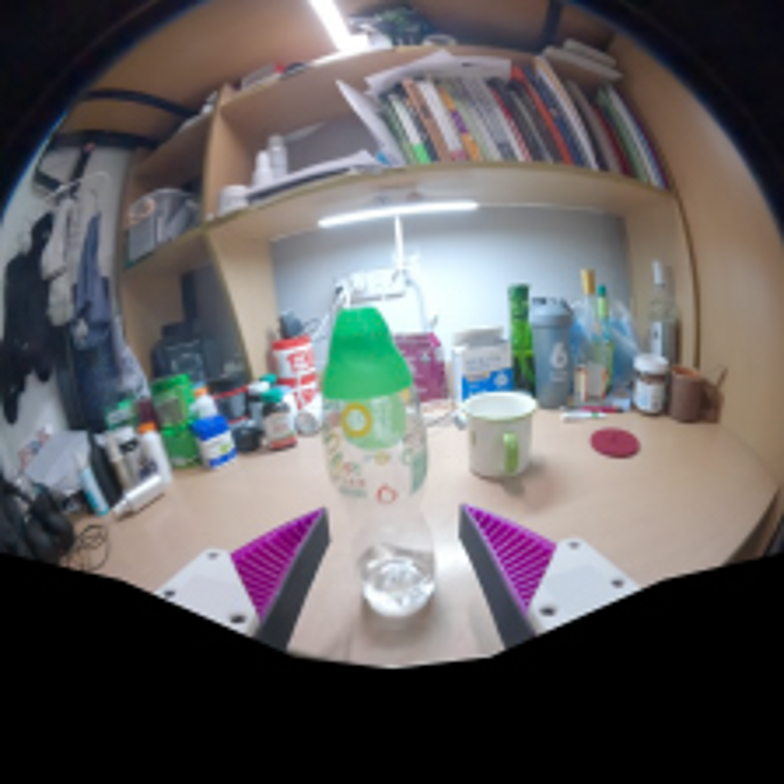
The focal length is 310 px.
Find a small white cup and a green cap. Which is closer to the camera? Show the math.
Small white cup: at (498, 421), depth ≈ 34.6 cm
Green cap: at (365, 362), depth ≈ 16.1 cm
Comparison: 16.1 < 34.6
Closer: green cap
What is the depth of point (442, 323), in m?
0.827
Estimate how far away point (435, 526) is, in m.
0.305
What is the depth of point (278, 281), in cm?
85.3
